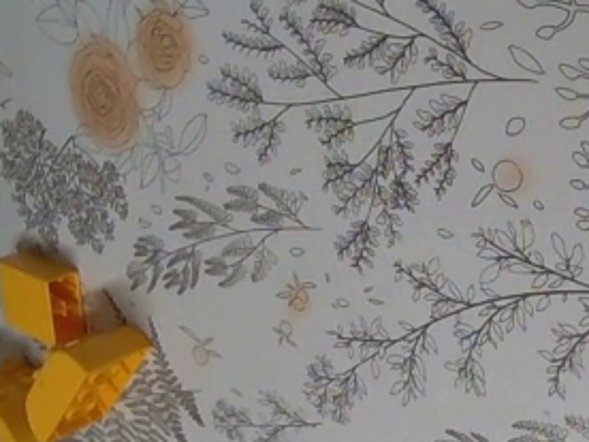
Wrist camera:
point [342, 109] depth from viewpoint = 255 millimetres
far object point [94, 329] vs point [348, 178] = point [94, 329]
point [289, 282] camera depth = 290 millimetres
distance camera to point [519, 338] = 230 millimetres
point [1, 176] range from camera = 400 millimetres
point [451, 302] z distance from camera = 244 millimetres
